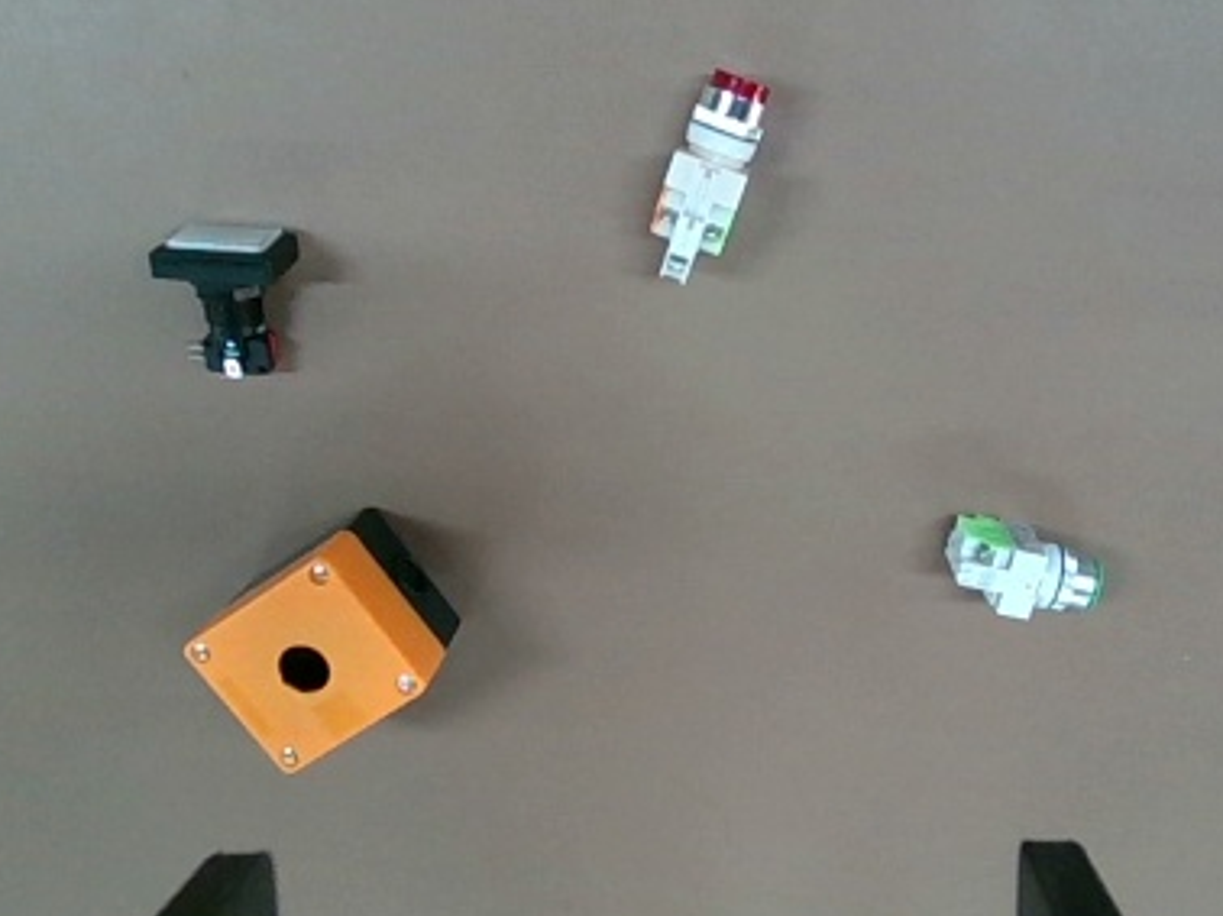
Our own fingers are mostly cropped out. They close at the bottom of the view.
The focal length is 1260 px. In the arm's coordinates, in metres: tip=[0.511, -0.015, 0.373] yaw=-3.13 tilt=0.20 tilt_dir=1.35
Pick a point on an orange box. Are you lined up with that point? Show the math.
Orange box: at (341, 639)
Where the gripper would land: (751, 296)
Error right in the image ≈ -0.168 m
Error up in the image ≈ -0.127 m
Image right, in the arm's axes = (cos(yaw), sin(yaw)) = (cos(-3.13), sin(-3.13)) = (-1.000, -0.012)
Image up, in the arm's axes = (-sin(yaw), cos(yaw)) = (0.012, -1.000)
Move = error right × image right + error up × image up = -0.168 × (-1.000, -0.012) + (-0.127) × (0.012, -1.000) = (0.166, 0.129) m
New position = tip + move = (0.511, -0.015) + (0.166, 0.129) = (0.677, 0.114) m
Distance to move = √(0.166² + 0.129²) = 0.210 m
Lined up (within 0.02 m)? 0.210 ≥ 0.02, so no
